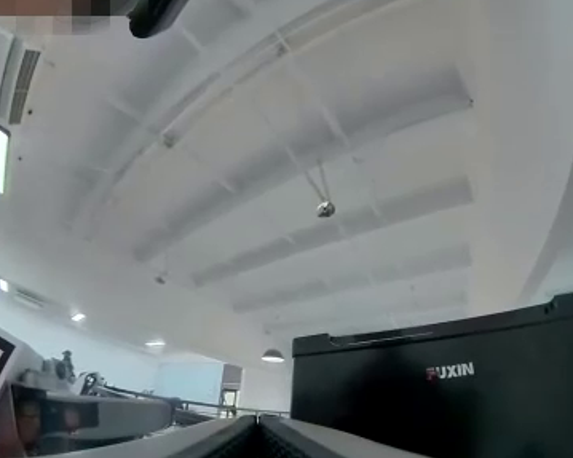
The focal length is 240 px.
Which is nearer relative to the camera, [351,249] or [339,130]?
[339,130]

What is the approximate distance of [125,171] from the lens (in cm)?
268.5

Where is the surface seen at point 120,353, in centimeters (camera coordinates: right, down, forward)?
(-448.7, 314.8, 497.0)

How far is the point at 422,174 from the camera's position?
10.202 feet

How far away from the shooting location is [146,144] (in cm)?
248.1

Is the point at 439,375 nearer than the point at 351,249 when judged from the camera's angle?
Yes

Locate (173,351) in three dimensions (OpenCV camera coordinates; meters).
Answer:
(-3.143, 3.292, 5.587)

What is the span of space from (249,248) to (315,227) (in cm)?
129.7

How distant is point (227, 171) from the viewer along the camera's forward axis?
10.330 ft

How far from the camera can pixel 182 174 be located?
3.108 meters

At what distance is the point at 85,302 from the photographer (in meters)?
4.461

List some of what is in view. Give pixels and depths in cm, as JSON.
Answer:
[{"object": "fridge", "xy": [468, 391], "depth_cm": 18.1}]

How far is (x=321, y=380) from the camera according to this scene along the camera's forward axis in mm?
272

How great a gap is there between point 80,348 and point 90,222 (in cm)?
396.8

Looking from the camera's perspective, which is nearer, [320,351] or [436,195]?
[320,351]

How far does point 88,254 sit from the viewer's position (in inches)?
153.31

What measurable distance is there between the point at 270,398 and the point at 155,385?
328.0 cm

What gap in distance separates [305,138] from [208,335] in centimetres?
510.4
